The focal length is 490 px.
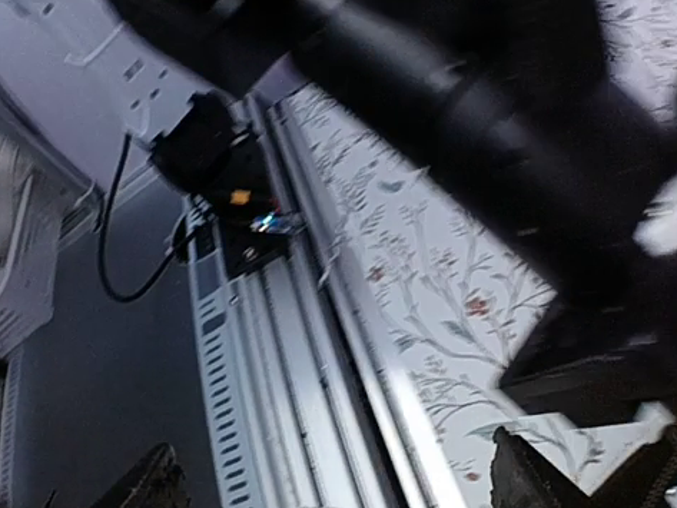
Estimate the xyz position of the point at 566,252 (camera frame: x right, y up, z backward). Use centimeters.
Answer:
(5.2, 0.0, -10.4)

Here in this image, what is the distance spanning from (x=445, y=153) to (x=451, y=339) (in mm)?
249

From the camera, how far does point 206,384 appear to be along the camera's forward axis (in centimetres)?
41.5

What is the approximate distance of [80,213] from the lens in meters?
0.719

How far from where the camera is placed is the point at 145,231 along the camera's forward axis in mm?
595

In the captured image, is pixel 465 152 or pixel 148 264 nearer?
pixel 465 152

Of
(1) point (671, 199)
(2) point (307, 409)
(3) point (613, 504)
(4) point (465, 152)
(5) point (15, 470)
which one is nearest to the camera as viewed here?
(1) point (671, 199)

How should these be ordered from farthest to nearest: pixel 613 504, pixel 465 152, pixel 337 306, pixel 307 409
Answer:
pixel 337 306, pixel 307 409, pixel 613 504, pixel 465 152

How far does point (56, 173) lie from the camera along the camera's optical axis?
25.40 inches

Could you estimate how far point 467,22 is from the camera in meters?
0.080

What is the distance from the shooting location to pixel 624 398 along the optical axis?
8.5 centimetres

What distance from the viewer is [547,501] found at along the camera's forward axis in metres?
0.070

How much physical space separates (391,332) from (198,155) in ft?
0.747

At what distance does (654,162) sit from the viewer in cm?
9.2

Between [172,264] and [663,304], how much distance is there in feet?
1.692

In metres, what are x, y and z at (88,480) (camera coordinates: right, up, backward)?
(-0.252, -0.234, -0.417)

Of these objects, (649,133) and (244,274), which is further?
(244,274)

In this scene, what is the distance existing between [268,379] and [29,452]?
0.359 metres

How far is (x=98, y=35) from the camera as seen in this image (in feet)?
0.992

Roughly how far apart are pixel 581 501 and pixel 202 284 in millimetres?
458

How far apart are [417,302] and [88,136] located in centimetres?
54.7

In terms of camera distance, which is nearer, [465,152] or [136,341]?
[465,152]

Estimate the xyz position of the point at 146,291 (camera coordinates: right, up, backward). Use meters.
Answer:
(-0.217, -0.044, -0.525)
